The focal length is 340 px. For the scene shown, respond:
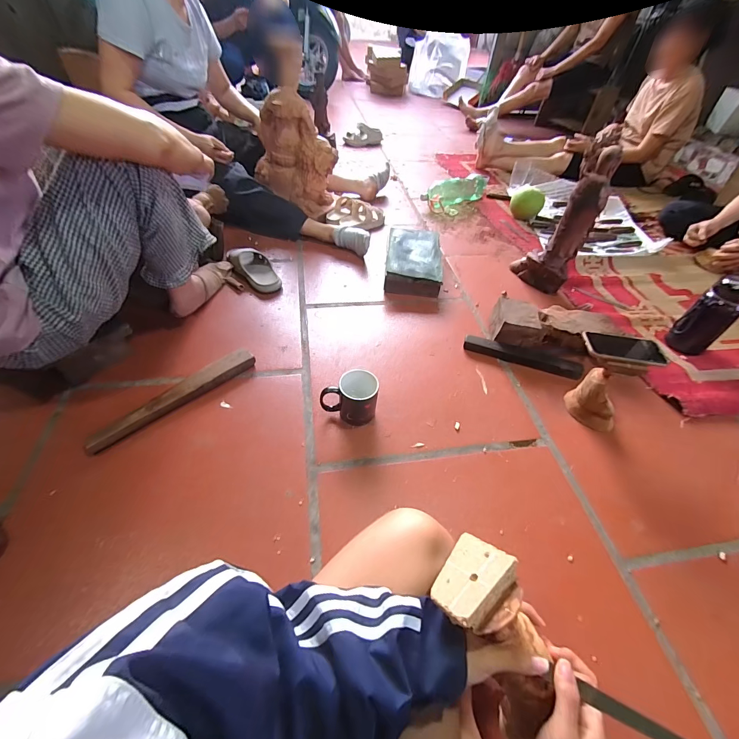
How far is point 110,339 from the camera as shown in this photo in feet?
2.668

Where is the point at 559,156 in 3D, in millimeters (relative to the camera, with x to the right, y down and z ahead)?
(1118, -1255, 2010)

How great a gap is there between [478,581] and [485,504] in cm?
32.1

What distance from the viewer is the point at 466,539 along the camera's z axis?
1.320 feet

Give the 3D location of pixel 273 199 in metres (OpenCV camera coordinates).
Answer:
(-0.354, -0.629, 1.262)

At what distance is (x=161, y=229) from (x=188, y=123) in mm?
1039

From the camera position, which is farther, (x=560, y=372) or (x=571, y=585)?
(x=560, y=372)

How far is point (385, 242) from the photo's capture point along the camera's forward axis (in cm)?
134.5

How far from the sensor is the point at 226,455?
2.224ft

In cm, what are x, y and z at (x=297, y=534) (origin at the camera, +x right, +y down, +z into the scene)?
(-12.4, 28.5, 59.0)

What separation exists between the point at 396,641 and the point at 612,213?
206.1 cm

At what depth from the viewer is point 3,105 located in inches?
19.39

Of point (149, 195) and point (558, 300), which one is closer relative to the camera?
point (149, 195)

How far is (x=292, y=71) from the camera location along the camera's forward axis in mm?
1169

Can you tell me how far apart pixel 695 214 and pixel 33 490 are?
2340 mm

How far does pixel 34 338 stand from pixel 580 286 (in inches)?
58.23

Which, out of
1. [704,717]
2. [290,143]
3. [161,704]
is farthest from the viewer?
[290,143]

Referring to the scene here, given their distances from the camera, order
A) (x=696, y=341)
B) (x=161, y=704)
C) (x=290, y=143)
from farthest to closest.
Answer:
(x=290, y=143) > (x=696, y=341) > (x=161, y=704)

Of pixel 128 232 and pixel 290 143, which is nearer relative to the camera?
pixel 128 232

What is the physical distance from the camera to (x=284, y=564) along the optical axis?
55.7 centimetres

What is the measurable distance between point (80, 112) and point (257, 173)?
3.371ft

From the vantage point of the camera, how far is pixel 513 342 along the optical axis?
2.978ft

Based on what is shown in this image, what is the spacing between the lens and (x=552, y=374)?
89.4 cm
